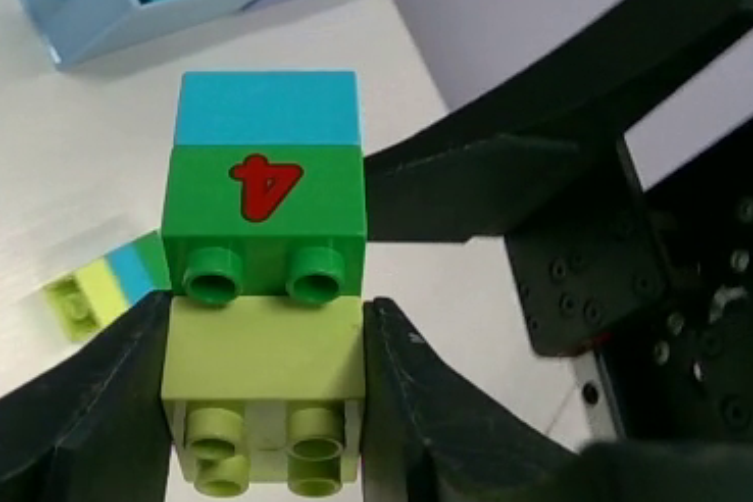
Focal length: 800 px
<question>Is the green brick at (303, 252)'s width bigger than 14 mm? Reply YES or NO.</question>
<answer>YES</answer>
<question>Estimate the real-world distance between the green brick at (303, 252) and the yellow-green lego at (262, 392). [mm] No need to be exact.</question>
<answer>approximately 22 mm</answer>
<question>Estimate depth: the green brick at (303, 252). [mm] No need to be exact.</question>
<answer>approximately 120 mm</answer>
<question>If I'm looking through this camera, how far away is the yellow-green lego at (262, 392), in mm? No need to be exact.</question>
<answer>approximately 118 mm</answer>
